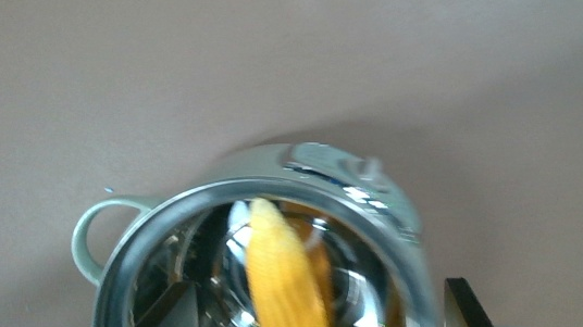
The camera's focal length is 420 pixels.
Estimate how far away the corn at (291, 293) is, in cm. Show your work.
Physical size ≈ 4.7 cm
Endpoints: (254, 306), (317, 285)
Size in pixels = √((317 - 254)² + (306 - 285)²) = 66 px
Depth = focal length × physical size / size in pixels = 420 × 4.7 / 66 = 29.9 cm
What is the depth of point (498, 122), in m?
0.387
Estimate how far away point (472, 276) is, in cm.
40.7
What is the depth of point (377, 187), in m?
0.307
